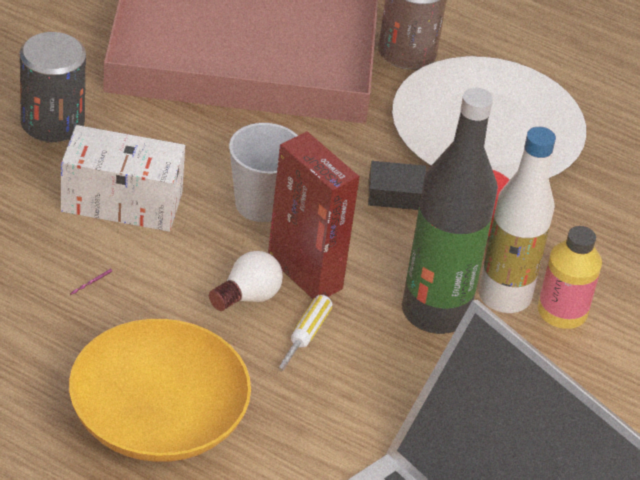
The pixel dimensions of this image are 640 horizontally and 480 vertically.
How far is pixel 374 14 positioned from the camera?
247.4cm

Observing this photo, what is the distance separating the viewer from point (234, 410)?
6.572 feet

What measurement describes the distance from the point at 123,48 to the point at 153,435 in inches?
24.08

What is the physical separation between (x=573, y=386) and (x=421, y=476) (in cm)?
20.0

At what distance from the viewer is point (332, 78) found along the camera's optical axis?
242.3 cm

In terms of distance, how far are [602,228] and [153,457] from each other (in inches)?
25.22

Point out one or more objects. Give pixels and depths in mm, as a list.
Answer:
- cup (256, 168): 2257 mm
- block (395, 185): 2262 mm

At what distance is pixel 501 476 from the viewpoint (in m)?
1.915

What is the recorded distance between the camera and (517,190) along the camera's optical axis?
2.067 m

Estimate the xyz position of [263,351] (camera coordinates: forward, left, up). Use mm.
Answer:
(2097, 59, -117)

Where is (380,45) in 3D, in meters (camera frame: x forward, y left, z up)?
(2.458, -0.075, 0.240)

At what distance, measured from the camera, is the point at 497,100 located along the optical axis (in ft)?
7.945

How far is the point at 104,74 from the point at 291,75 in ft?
0.756

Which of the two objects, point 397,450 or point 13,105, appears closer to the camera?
point 397,450

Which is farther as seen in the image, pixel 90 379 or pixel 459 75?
pixel 459 75

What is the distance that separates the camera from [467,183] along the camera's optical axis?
2000mm

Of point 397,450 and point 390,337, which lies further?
point 390,337

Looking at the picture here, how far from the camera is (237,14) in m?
2.495
